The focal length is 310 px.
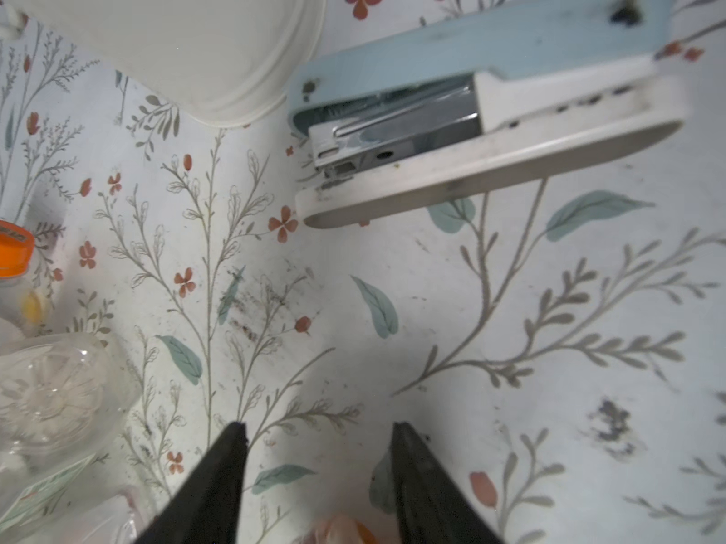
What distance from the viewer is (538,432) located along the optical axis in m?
0.110

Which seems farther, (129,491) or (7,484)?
(129,491)

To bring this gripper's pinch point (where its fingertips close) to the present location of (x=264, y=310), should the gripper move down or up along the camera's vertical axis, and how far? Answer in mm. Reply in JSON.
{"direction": "up", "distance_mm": 32}

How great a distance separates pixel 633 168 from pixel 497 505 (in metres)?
0.110

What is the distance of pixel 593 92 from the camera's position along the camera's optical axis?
0.271 ft

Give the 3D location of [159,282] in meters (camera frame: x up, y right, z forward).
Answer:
(-0.005, -0.109, 0.150)

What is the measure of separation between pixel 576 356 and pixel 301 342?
96 millimetres

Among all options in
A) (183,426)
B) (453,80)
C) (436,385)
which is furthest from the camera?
(183,426)

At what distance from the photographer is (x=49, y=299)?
172 millimetres

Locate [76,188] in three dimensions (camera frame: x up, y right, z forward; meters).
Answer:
(0.049, -0.179, 0.166)

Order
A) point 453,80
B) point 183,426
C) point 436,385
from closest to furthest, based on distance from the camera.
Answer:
point 453,80 → point 436,385 → point 183,426

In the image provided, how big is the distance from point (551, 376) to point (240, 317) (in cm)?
12.2

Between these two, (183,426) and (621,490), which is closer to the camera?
(621,490)

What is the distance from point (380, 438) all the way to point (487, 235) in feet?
0.268

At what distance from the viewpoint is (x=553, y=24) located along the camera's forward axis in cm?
8.2

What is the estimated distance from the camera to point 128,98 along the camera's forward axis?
15.5 centimetres

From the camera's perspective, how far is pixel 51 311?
0.563 feet

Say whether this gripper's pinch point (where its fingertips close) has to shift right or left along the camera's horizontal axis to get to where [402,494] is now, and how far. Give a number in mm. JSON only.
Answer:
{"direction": "right", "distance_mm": 25}

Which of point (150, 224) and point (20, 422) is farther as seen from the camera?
point (150, 224)

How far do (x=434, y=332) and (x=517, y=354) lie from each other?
2.7 cm

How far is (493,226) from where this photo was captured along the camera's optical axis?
0.113 m

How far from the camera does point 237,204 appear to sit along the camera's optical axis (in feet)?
0.452

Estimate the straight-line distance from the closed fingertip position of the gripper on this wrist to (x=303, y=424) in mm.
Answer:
40

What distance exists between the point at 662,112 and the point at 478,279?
2.26 inches

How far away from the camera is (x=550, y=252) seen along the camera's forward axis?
0.358 ft

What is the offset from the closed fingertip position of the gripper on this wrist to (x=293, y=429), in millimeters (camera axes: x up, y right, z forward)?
(-16, -16, 37)

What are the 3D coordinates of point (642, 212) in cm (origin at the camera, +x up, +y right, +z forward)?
(1.7, 8.2, 10.4)
